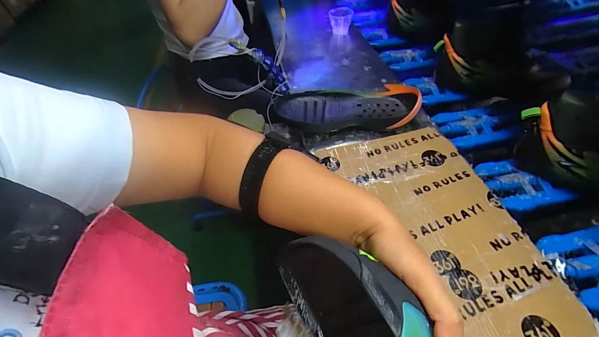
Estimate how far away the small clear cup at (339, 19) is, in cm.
76.2
